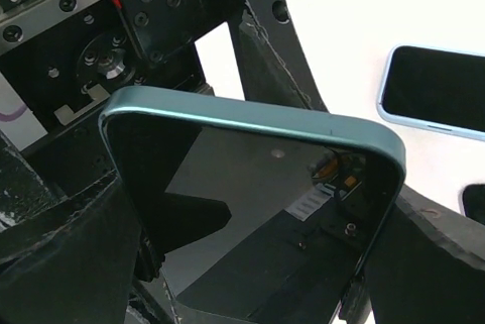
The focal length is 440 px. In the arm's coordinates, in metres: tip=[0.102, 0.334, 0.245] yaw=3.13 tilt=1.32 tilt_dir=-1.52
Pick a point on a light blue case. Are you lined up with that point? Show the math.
Light blue case: pixel (409, 122)
Spot straight below the gripper: (254, 168)
Error right in the picture ≈ 0.079 m
Error up in the picture ≈ 0.105 m
Picture right, in the arm's axes = (cos(yaw), sin(yaw)) = (cos(3.13), sin(3.13)) = (-1.000, 0.012)
Picture up, in the arm's axes = (-sin(yaw), cos(yaw)) = (-0.012, -1.000)
Move = error right × picture right + error up × picture up = 0.079 × (-1.000, 0.012) + 0.105 × (-0.012, -1.000) = (-0.080, -0.104) m
Target = tip + move = (0.102, 0.334) + (-0.080, -0.104) = (0.022, 0.230) m
Length of the move = √((-0.080)² + (-0.104)²) = 0.131 m
Lined up (within 0.02 m)? 0.131 ≥ 0.02, so no
